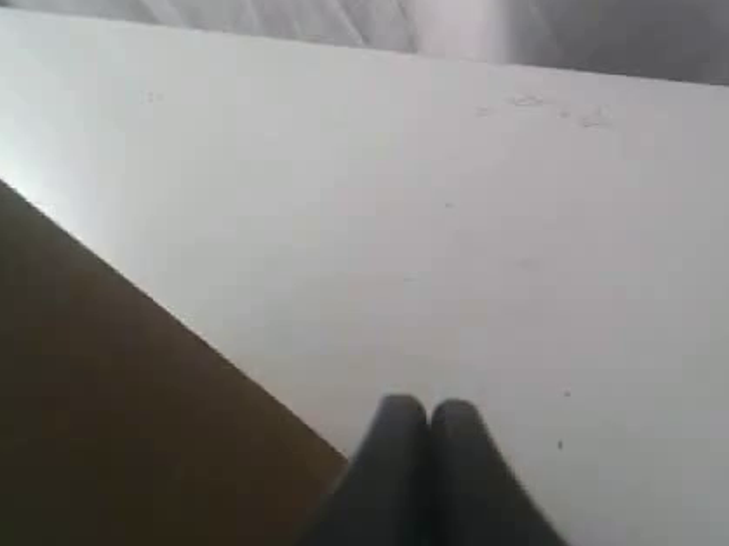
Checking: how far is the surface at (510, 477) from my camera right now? Estimated at 9.5 centimeters.
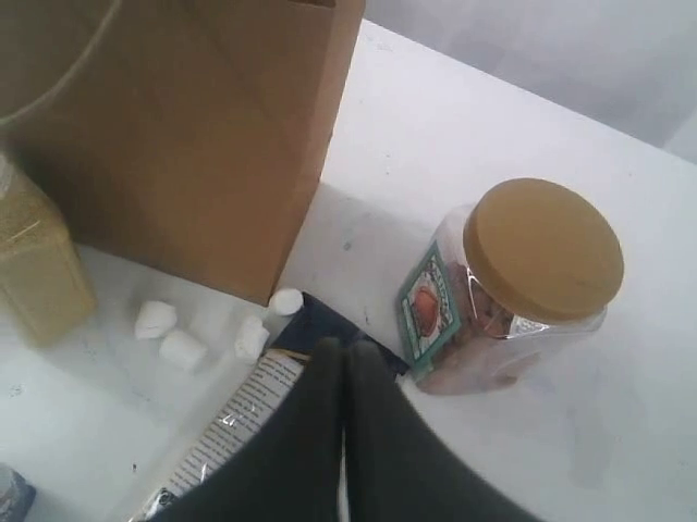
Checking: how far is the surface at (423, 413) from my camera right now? Estimated at 40.6 centimeters.
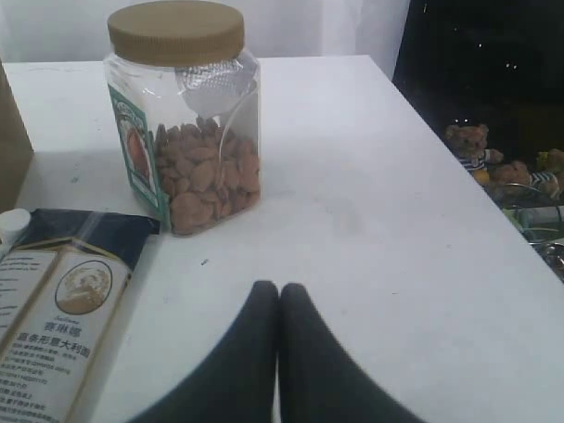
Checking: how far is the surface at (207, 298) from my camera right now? Estimated at 32.3 centimeters.
